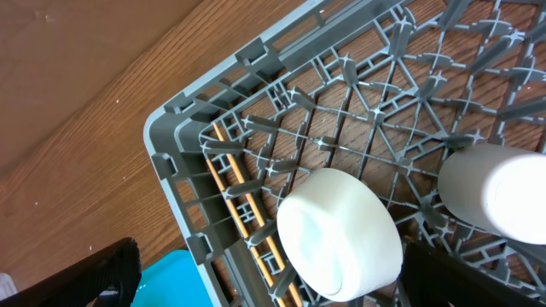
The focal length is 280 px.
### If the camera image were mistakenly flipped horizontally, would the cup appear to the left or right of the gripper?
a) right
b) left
b)

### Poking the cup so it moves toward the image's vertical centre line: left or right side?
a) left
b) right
b)

